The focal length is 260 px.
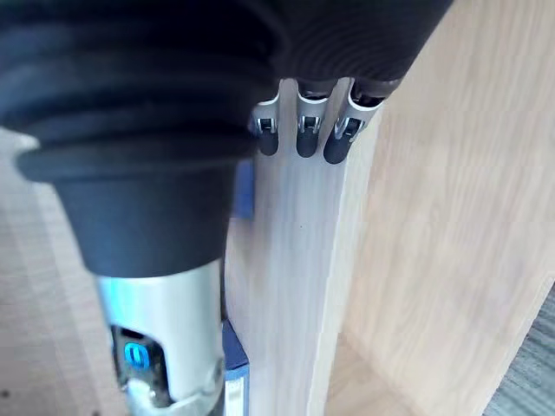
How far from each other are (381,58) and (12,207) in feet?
1.400

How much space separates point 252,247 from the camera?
0.251 metres

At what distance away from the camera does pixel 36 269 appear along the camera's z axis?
14.00 inches

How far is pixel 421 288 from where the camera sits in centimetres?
51.2

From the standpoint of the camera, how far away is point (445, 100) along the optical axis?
0.426 m

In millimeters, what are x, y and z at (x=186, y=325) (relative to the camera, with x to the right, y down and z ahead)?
(-20, 25, 61)

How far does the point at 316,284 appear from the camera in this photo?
166 millimetres

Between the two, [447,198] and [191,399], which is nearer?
[191,399]

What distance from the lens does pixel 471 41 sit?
38.0cm

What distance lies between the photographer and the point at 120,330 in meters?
0.061

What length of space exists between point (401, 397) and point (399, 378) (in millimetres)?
39

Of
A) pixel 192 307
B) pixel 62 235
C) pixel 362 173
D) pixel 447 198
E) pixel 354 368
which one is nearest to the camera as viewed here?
pixel 192 307

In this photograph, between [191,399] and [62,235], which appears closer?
[191,399]

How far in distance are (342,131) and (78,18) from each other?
0.102 metres

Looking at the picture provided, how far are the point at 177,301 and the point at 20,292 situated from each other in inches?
17.40

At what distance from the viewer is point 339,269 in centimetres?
15.5

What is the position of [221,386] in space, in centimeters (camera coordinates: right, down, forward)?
(-1.4, 5.0, 7.7)

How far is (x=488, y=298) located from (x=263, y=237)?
1.380 ft

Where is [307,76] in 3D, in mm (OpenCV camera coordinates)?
(11, -40, 75)

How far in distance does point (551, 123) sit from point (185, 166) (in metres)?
0.475

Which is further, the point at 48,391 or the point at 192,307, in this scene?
the point at 48,391

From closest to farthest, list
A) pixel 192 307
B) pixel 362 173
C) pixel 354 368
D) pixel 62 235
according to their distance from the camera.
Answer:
pixel 192 307 → pixel 362 173 → pixel 62 235 → pixel 354 368

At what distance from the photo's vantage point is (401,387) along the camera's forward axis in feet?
1.919
